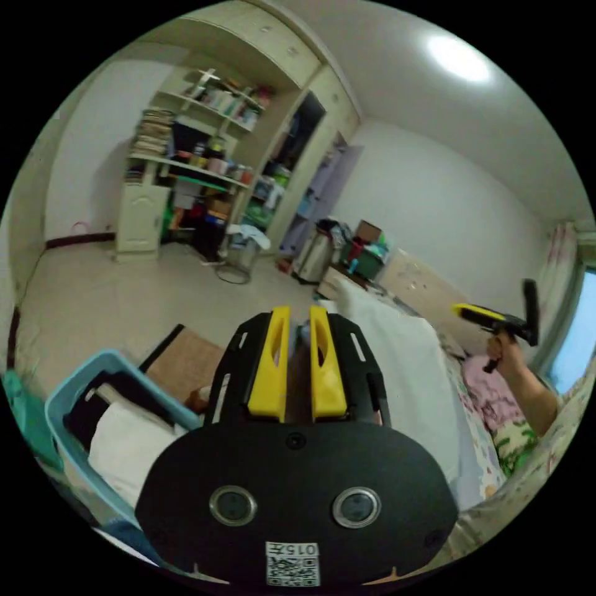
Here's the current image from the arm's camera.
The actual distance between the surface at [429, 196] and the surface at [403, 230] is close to 0.770 m.
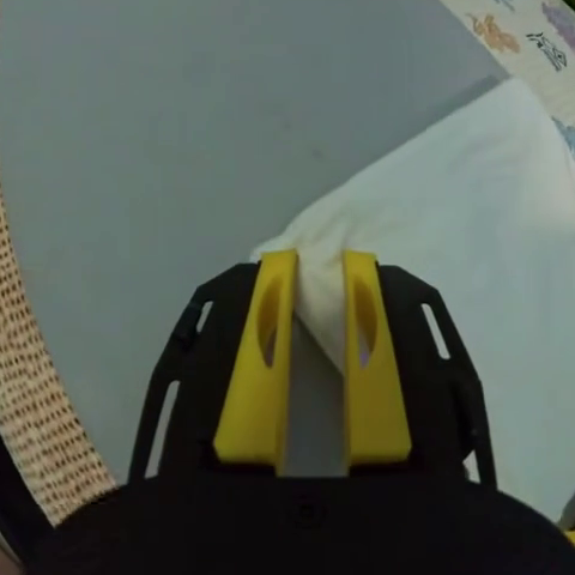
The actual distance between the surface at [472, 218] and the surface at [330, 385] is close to 0.158 m.
